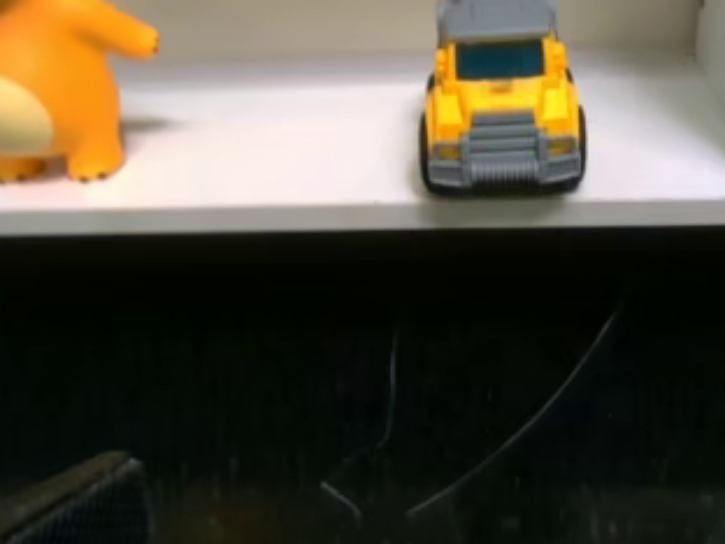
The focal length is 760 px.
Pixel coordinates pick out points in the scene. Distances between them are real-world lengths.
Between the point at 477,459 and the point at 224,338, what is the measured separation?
0.519ft

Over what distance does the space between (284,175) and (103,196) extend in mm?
76

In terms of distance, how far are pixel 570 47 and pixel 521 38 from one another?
18.4cm

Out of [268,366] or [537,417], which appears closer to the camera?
[537,417]

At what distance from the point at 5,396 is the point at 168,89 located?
0.610 feet

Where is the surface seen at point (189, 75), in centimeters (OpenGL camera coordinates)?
(-10.0, 11.7, -46.8)

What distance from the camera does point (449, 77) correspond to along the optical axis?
0.277m

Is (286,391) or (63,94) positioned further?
(286,391)

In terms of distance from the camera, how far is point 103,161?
35.0 centimetres

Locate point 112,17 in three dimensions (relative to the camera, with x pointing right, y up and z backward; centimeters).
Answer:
(-10.4, 10.8, -33.8)

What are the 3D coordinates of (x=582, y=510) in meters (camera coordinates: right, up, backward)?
(0.083, -0.089, -0.273)

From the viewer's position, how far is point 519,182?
0.881 feet

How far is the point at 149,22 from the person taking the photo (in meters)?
0.485

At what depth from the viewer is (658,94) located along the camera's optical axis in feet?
1.192

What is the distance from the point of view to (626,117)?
342 millimetres

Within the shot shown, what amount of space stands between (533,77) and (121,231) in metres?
0.180

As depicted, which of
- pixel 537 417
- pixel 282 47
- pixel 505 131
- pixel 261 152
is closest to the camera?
pixel 505 131

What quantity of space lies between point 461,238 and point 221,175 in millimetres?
166

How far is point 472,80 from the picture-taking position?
27.3 cm

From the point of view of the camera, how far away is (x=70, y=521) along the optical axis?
3.46 inches

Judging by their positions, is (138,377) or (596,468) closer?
(596,468)

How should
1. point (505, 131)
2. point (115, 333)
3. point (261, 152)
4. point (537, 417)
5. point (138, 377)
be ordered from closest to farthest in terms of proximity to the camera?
point (505, 131), point (537, 417), point (261, 152), point (138, 377), point (115, 333)

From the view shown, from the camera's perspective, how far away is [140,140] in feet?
1.271
